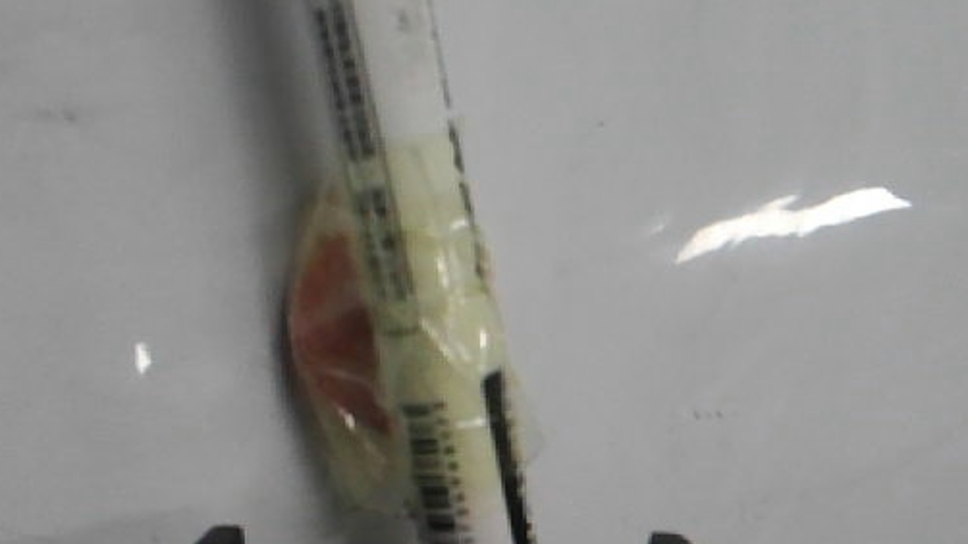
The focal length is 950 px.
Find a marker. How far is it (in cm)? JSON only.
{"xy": [442, 359], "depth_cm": 12.1}
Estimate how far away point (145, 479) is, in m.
0.12
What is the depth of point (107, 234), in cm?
12.1
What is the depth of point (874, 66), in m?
0.17
